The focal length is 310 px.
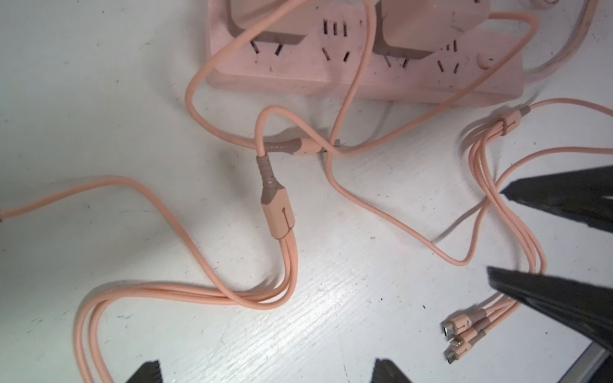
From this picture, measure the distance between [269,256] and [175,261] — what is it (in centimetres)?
5.6

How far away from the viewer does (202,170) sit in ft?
0.566

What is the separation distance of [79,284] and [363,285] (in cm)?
17.1

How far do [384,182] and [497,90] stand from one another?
0.328 ft

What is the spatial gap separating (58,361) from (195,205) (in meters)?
0.099

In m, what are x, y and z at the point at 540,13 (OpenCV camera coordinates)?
(0.206, -0.148, 0.310)

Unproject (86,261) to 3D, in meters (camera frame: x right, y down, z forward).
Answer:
(-0.114, 0.034, 0.144)

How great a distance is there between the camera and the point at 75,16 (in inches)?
5.85

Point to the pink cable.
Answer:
(277, 218)

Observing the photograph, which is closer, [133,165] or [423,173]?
[133,165]

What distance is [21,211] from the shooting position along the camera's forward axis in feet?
0.408

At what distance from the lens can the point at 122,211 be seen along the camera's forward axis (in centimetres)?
15.3

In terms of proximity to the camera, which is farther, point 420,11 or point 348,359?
point 348,359

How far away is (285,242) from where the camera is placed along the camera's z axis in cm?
16.2

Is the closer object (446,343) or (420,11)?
(420,11)

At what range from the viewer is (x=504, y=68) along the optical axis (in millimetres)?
242

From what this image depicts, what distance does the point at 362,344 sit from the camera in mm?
213

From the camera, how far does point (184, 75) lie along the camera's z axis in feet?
0.561
